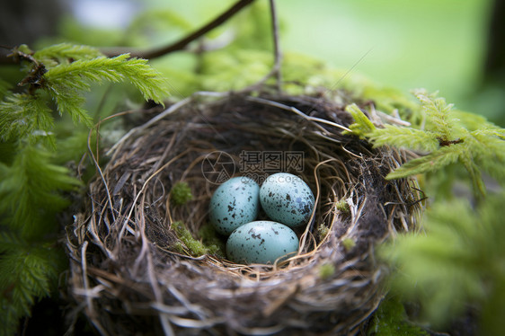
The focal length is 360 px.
The small green leaf near [359, 122] — how long is it? Use centimeters. 1.3 cm
the speckled blue egg near [261, 243] how wide
Use centimeters. 1.7 cm
How far does the speckled blue egg near [261, 243] extend at its longest? Use centimeters. 2.8 cm
How far away does the speckled blue egg near [261, 243] sit from the point where this was shot? Use centimeters. 13.7 cm
